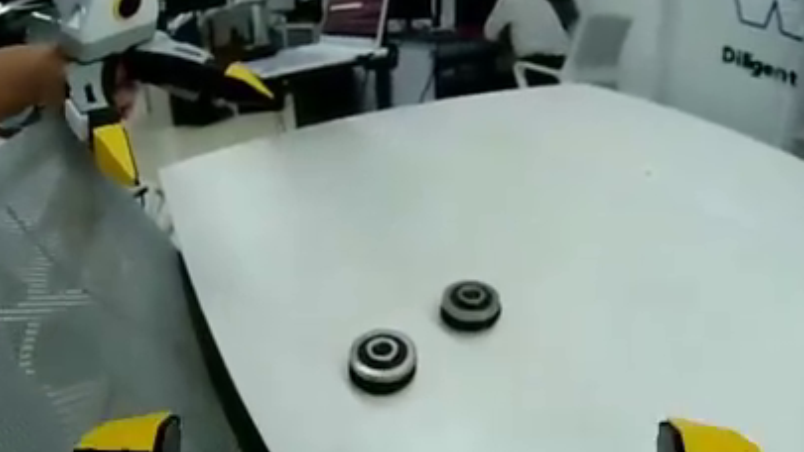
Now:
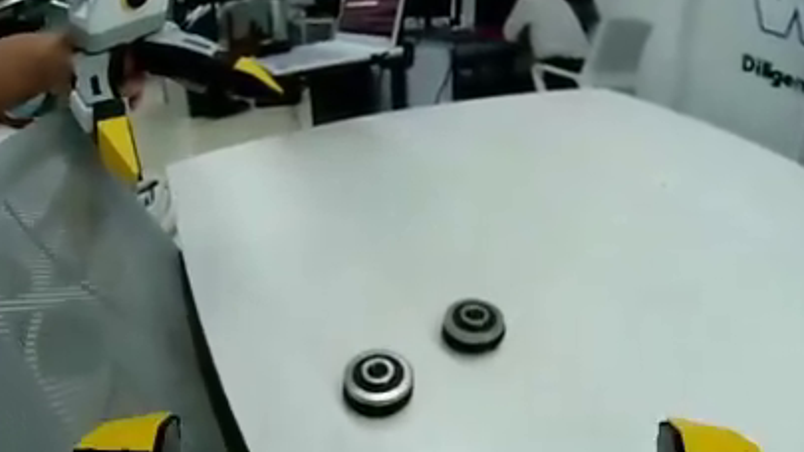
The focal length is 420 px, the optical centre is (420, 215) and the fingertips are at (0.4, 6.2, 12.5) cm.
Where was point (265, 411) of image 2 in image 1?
[273, 395]
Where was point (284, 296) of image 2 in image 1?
[284, 286]
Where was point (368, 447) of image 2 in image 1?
[374, 426]
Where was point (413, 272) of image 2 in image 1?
[405, 263]
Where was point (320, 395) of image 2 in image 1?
[326, 374]
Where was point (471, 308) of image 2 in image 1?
[468, 289]
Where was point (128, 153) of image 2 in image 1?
[124, 158]
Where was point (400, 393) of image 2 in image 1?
[404, 370]
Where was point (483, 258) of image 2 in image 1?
[474, 245]
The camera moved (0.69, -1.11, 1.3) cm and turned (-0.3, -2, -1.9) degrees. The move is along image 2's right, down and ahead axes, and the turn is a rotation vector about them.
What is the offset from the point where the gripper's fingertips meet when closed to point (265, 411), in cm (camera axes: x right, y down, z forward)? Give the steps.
Match in image 1: (273, 395)
Lens distortion: too large to triangulate
Estimated depth ≈ 22.4 cm
Right of the camera ≈ -9.5 cm
Down from the camera ≈ 12.0 cm
From the fingertips = (right, down, depth) − fingertips = (-9.5, 12.0, 22.4) − (0.4, 6.2, 12.5) = (-9.9, 5.8, 9.9) cm
Between the fingers? no
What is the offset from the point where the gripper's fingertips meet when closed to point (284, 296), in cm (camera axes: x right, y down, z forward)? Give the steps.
Match in image 1: (284, 286)
Lens distortion: small
Without the rotation = (284, 286) rotated by (0.3, 2, 1.9) degrees = (298, 279)
Parallax in y = 279 − 296 = -17 px
Pixels from centre = 279 − 215 = 64 px
Depth = (focal length × move down − pixels from centre × move ahead) / parallax = (420 × (-1.11) − 64 × 1.3) / (-17) = (-466.2 − 83.2) / (-17) = -549.4 / (-17) = 32.3 cm
Right of the camera ≈ -10.9 cm
Down from the camera ≈ 6.6 cm
From the fingertips = (right, down, depth) − fingertips = (-10.9, 6.6, 32.3) − (0.4, 6.2, 12.5) = (-11.3, 0.4, 19.8) cm
Between the fingers? no
